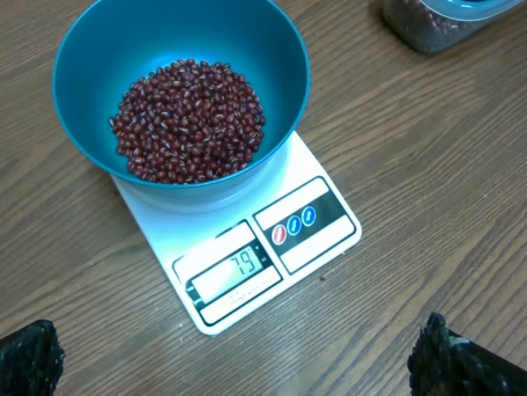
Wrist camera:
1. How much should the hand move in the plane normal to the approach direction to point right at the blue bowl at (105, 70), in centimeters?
Left 10.6 cm, up 4.2 cm.
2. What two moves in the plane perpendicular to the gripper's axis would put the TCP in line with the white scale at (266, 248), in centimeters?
Right 1.7 cm, down 8.5 cm.
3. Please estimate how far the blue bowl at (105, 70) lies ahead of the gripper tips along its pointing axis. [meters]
0.233 m.
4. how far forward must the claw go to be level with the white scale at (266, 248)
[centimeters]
18.1 cm.
